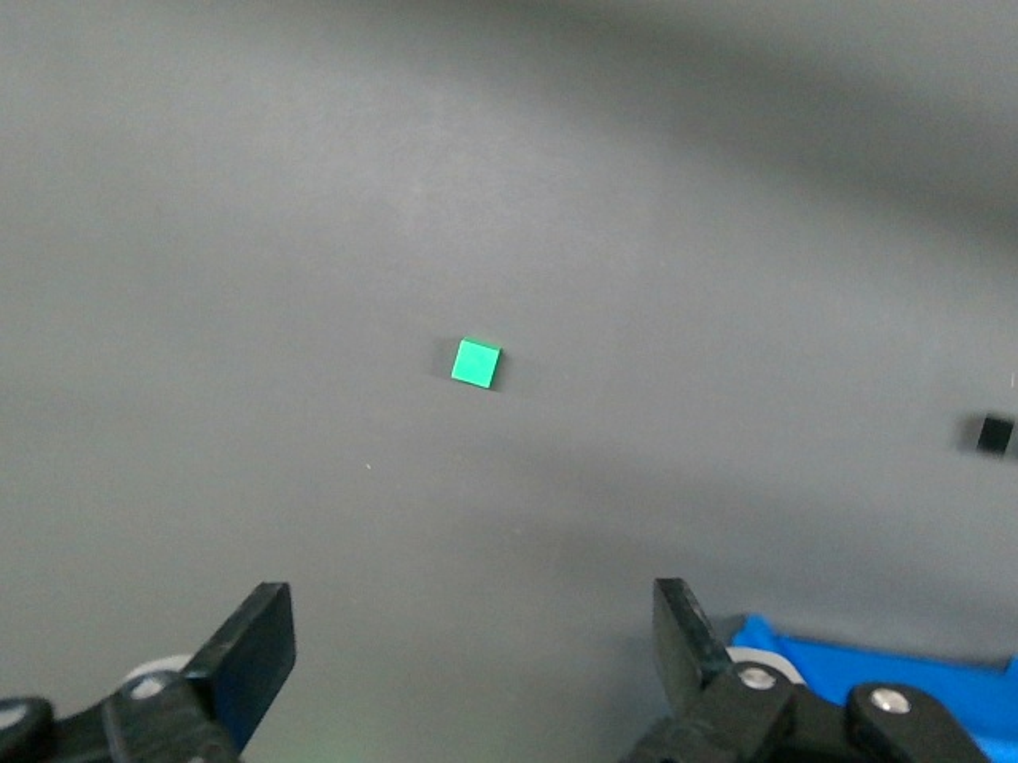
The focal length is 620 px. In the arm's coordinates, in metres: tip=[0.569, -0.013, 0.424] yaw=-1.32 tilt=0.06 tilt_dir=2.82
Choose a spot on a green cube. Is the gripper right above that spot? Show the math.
Green cube: at (474, 364)
Where the gripper would land: (518, 391)
Offset right in the picture ≈ -0.039 m
Offset up in the picture ≈ 0.028 m
Picture right, in the arm's axes = (cos(yaw), sin(yaw)) = (cos(-1.32), sin(-1.32)) = (0.248, -0.969)
Picture up, in the arm's axes = (-sin(yaw), cos(yaw)) = (0.969, 0.248)
Move = offset right · picture right + offset up · picture up = -0.039 · (0.248, -0.969) + 0.028 · (0.969, 0.248) = (0.017, 0.045) m
Goal = tip + move = (0.569, -0.013) + (0.017, 0.045) = (0.586, 0.032) m
Length of the move = √(0.017² + 0.045²) = 0.048 m
Lined up (within 0.02 m)? 0.048 ≥ 0.02, so no
